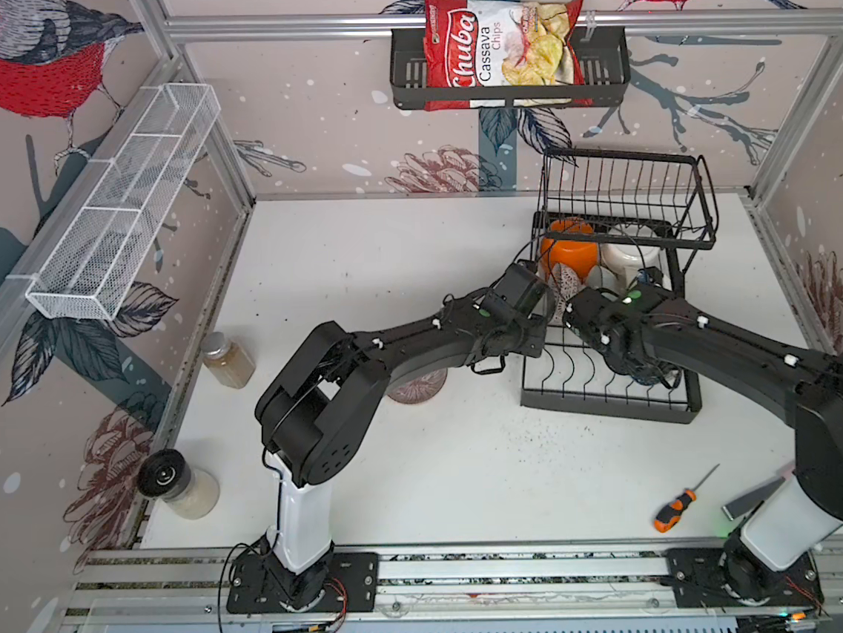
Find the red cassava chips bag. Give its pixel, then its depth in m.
(466, 41), 0.882 m
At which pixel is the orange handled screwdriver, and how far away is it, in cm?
(670, 516), 79.0 cm
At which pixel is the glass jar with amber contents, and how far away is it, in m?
(225, 359), 0.882 m
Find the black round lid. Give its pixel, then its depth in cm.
(164, 463), 74.2 cm
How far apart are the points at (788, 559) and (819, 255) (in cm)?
65.1
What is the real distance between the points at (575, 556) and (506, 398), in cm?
25.1
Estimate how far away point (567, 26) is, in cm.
86.9
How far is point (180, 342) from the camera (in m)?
1.020
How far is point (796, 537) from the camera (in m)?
0.570
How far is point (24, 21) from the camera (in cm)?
68.7
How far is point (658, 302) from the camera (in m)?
0.628
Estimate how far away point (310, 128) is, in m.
1.124
